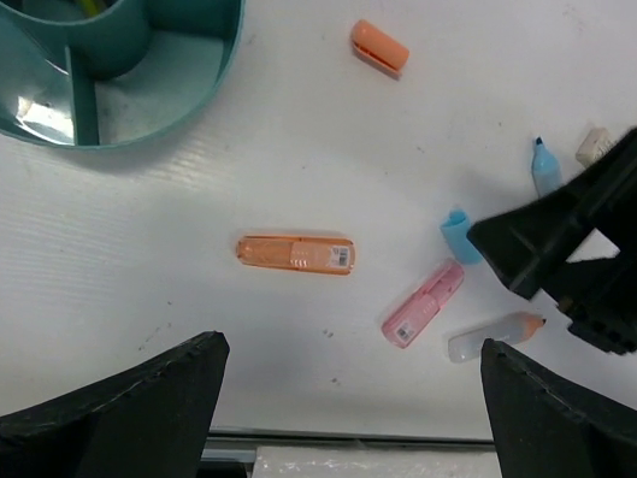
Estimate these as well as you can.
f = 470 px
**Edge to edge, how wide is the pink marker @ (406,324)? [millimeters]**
Maybe 25 mm.

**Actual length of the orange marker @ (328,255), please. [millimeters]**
85 mm end to end.

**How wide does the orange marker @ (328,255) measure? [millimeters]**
roughly 24 mm

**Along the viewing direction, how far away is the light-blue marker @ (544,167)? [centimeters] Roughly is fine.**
40 cm, roughly.

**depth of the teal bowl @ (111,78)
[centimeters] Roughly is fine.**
Looks like 26 cm.

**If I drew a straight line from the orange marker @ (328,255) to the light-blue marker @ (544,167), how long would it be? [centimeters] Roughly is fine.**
Just about 21 cm.

